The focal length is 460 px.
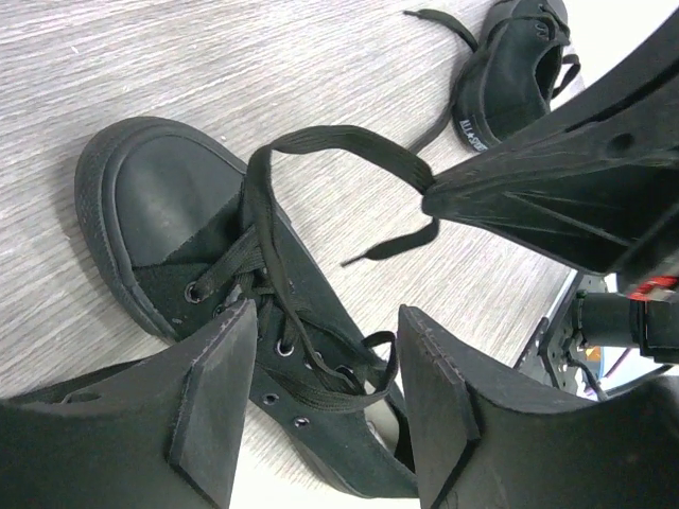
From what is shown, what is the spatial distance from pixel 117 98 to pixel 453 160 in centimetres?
28.2

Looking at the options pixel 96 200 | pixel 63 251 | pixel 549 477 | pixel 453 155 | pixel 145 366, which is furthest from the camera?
pixel 453 155

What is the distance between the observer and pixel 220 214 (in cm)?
19.8

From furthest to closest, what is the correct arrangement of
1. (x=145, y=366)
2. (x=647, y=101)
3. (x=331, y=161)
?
(x=331, y=161) > (x=647, y=101) > (x=145, y=366)

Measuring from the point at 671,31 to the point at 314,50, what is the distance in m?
0.21

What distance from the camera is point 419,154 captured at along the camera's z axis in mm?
373

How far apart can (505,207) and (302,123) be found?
155mm

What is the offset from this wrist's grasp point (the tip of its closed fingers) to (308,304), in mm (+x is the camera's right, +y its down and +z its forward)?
(-10, 6, 72)

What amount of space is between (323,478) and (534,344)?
0.972 feet

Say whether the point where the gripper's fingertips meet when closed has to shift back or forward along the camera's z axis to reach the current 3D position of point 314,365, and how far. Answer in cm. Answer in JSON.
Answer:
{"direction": "forward", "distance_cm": 6.8}

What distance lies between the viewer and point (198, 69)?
9.66 inches

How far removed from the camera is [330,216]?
30.2 cm

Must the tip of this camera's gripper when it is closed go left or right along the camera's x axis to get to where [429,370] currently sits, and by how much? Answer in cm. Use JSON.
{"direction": "right", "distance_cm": 2.4}

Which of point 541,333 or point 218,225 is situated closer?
point 218,225

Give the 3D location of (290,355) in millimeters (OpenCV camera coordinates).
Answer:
(-23, 47, 214)

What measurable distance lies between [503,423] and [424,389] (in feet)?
0.15

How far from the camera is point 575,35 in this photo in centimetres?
63.8

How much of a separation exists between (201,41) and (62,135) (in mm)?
93

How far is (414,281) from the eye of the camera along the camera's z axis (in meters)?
0.35

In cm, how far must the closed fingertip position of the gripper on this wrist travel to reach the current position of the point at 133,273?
8.3

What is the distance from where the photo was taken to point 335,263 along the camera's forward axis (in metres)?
0.30

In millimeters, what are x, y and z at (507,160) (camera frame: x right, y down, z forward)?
(62, -35, 171)

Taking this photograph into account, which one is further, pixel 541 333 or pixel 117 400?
pixel 541 333

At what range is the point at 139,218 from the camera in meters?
0.18

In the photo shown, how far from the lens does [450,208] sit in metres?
0.19

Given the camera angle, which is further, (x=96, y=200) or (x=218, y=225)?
(x=218, y=225)

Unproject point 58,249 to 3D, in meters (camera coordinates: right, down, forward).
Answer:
(-0.121, -0.002, 0.194)
